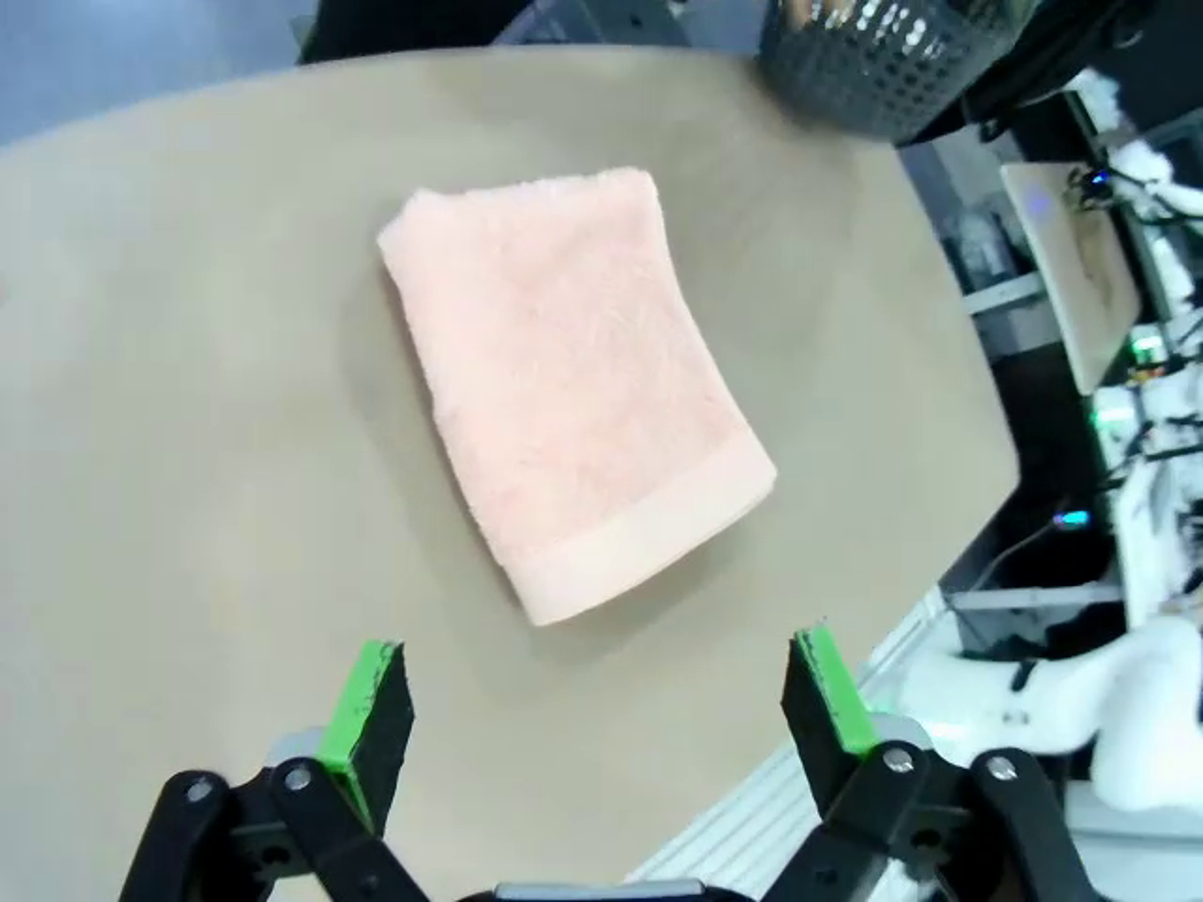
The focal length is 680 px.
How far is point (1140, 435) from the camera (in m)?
1.386
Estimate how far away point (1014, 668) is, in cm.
69.6
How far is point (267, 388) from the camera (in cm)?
34.4
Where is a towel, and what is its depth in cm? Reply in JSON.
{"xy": [564, 401], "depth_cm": 37.5}
